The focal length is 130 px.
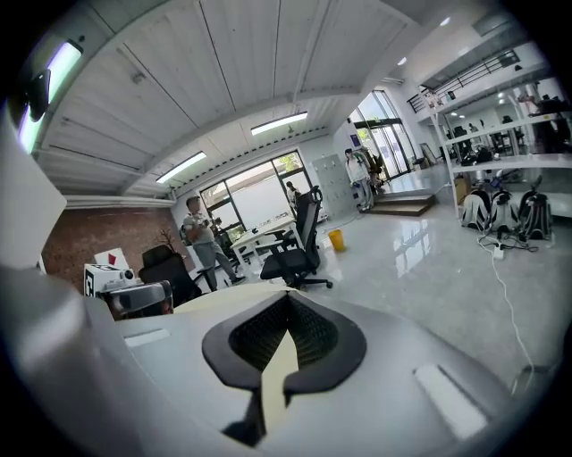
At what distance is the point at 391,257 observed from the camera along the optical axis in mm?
1347

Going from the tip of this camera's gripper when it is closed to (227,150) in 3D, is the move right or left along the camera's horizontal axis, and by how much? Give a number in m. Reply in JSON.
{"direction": "left", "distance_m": 1.542}

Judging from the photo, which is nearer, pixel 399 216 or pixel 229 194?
pixel 399 216

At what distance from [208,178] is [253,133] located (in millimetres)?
2281

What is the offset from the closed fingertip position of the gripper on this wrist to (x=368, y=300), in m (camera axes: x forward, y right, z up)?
(0.893, 0.731, -0.627)

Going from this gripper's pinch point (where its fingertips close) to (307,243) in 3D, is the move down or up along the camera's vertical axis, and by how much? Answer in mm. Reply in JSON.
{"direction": "down", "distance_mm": 116}

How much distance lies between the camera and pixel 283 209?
4407 millimetres

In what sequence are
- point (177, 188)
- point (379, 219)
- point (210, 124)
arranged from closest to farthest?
1. point (210, 124)
2. point (379, 219)
3. point (177, 188)

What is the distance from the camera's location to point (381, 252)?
1.536 m

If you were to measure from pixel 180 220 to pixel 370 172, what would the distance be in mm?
6388

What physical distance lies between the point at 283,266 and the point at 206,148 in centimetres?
308.0

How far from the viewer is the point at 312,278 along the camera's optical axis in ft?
5.420

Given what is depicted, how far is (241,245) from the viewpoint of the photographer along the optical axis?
6.123 feet

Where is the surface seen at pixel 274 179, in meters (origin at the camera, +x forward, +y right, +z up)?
(4.258, -0.402, 1.442)

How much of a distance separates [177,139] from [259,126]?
5.025 ft

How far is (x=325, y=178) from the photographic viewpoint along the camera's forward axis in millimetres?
3662

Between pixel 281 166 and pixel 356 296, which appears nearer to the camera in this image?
pixel 356 296

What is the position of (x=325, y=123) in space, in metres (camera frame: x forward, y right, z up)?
(3.526, 1.192, 3.113)

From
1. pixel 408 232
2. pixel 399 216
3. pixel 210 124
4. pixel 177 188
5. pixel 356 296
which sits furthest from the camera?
pixel 177 188

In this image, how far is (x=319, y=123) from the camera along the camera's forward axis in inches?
135.76

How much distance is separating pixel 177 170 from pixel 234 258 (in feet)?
8.478

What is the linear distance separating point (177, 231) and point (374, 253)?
16.889 feet

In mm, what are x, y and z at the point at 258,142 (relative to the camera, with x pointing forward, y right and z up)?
(3377, -790, 2275)

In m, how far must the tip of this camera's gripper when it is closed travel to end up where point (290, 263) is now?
1.208

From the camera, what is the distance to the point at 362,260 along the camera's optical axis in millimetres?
1576

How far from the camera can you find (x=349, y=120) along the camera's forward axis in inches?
157.23

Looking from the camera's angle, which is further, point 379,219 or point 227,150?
point 227,150
